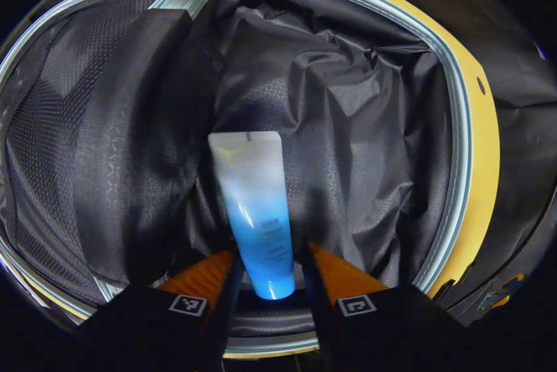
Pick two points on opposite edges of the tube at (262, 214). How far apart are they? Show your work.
Physical size: about 3.3 cm
Opposite edges: (227, 218), (288, 212)
Size in pixels = sqrt((288 - 227)^2 + (218 - 212)^2) = 61 px
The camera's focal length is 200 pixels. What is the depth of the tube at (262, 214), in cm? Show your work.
Distance = focal length * physical size / size in pixels = 200 * 3.3 / 61 = 10.8 cm
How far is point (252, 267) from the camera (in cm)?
11.5
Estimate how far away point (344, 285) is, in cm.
7.9
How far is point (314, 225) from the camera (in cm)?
15.6
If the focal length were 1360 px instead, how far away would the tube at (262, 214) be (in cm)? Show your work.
Distance = focal length * physical size / size in pixels = 1360 * 3.3 / 61 = 73.6 cm
